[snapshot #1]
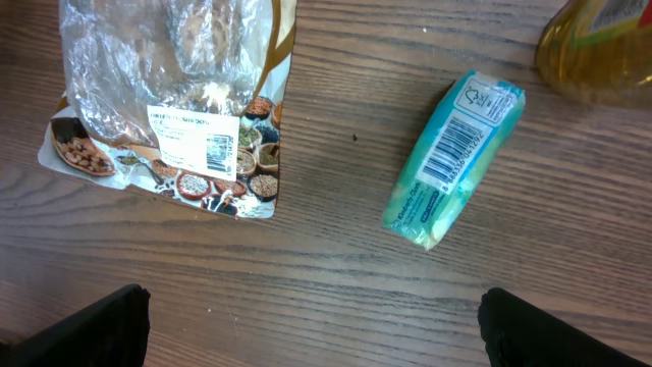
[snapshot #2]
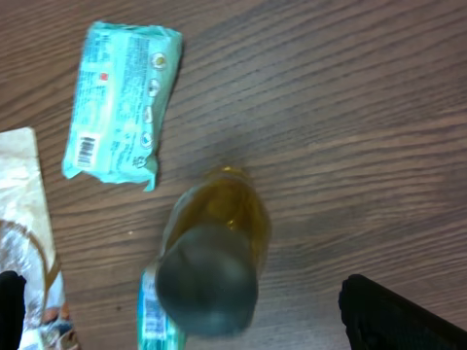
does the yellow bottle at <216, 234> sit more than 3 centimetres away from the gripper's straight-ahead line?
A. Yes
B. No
B.

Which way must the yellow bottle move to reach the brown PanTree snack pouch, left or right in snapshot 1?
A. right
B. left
B.

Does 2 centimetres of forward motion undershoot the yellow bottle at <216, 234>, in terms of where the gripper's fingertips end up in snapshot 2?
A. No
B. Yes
A.

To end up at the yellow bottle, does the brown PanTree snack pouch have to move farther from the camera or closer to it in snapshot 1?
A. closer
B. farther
A.

